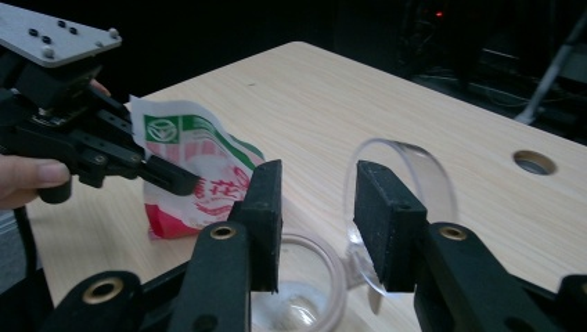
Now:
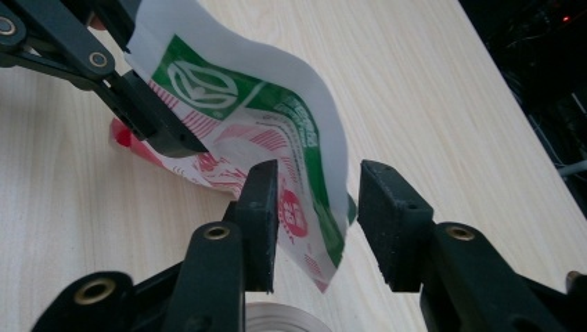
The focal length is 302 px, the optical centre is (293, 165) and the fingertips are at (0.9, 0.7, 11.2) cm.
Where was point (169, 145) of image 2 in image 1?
[181, 185]
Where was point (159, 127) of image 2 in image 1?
[173, 176]
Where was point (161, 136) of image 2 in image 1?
[175, 183]
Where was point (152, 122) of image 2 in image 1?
[168, 175]
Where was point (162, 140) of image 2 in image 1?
[177, 185]
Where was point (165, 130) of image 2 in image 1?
[176, 177]
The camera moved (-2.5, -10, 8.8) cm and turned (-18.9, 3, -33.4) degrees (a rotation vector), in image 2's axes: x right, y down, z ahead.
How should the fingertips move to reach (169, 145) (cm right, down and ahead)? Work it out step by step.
In image 1: (181, 185)
Lens distortion: small
With the camera's turn undone = (181, 185) rotated by (18.9, -3, 33.4) degrees = (193, 11)
Parallax in y = 11 - 145 = -134 px
Pixels from centre = 11 - 165 = -154 px
Depth = (focal length * move down - pixels from centre * move ahead) / parallax = (302 * (-10) - (-154) * 8.8) / (-134) = (-3020 - (-1355.2)) / (-134) = -1664.8 / (-134) = 12.4 cm
Right of the camera = (x - centre x) * depth / focal length = (169 - 293) * 12.4 / 302 = -5.1 cm
Down from the camera = (y - centre y) * depth / focal length = (145 - 165) * 12.4 / 302 = -0.8 cm
Offset = (right, down, depth) - fingertips = (-5.1, -0.8, 12.4) - (0.9, 0.7, 11.2) = (-6.0, -1.5, 1.2) cm
Would closing now pinch that exact spot? no
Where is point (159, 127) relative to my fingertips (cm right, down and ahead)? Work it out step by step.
In image 1: (173, 176)
Lens distortion: small
With the camera's turn undone = (173, 176) rotated by (18.9, -3, 33.4) degrees = (190, -4)
Parallax in y = -4 - 127 = -131 px
Pixels from centre = -4 - 165 = -169 px
Depth = (focal length * move down - pixels from centre * move ahead) / parallax = (302 * (-10) - (-169) * 8.8) / (-131) = (-3020 - (-1487.2)) / (-131) = -1532.8 / (-131) = 11.7 cm
Right of the camera = (x - centre x) * depth / focal length = (159 - 293) * 11.7 / 302 = -5.2 cm
Down from the camera = (y - centre y) * depth / focal length = (127 - 165) * 11.7 / 302 = -1.5 cm
Offset = (right, down, depth) - fingertips = (-5.2, -1.5, 11.7) - (0.9, 0.7, 11.2) = (-6.1, -2.2, 0.5) cm
Would closing now pinch that exact spot? no
